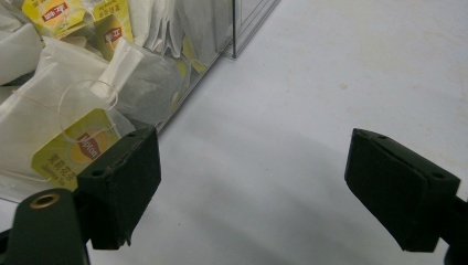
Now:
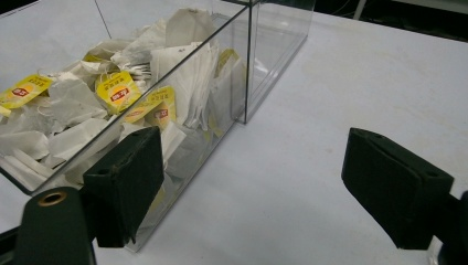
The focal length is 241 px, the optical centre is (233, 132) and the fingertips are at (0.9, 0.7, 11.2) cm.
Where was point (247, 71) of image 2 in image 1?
out of view
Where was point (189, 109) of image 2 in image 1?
[150, 24]
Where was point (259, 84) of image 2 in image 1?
[251, 12]
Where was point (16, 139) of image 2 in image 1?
out of view
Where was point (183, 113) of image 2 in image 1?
[142, 29]
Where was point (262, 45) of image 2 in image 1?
out of view
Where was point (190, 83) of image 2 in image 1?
out of view
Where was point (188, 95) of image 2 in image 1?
[147, 3]
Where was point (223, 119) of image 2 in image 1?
[203, 47]
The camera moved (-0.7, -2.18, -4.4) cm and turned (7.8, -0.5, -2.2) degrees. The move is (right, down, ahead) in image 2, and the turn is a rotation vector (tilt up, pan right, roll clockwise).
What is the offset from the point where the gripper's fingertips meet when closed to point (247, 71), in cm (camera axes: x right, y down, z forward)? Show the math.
In image 1: out of view, so can't triangulate
Depth ≈ 18.0 cm
Right of the camera = (x - centre x) * depth / focal length = (247 - 233) * 18.0 / 241 = 1.0 cm
Down from the camera = (y - centre y) * depth / focal length = (71 - 132) * 18.0 / 241 = -4.6 cm
From the fingertips = (right, down, depth) - fingertips = (1.0, -4.6, 18.0) - (0.9, 0.7, 11.2) = (0.1, -5.3, 6.8) cm
Would closing now pinch that exact spot? no
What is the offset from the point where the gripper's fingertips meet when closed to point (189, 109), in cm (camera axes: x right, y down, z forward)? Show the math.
In image 1: (150, 24)
Lens distortion: small
Without the rotation = (150, 24) rotated by (-7.8, 0.5, 2.2) degrees = (160, 59)
Shift in y = 59 - 109 = -50 px
Pixels from centre = 59 - 132 = -73 px
Depth = (focal length * move down - pixels from centre * move ahead) / shift = (241 * (-2.18) - (-73) * (-4.4)) / (-50) = (-525.38 - 321.2) / (-50) = -846.58 / (-50) = 16.9 cm
Right of the camera = (x - centre x) * depth / focal length = (189 - 233) * 16.9 / 241 = -3.1 cm
Down from the camera = (y - centre y) * depth / focal length = (109 - 132) * 16.9 / 241 = -1.6 cm
From the fingertips = (right, down, depth) - fingertips = (-3.1, -1.6, 16.9) - (0.9, 0.7, 11.2) = (-4.0, -2.3, 5.7) cm
Would closing now pinch that exact spot? no
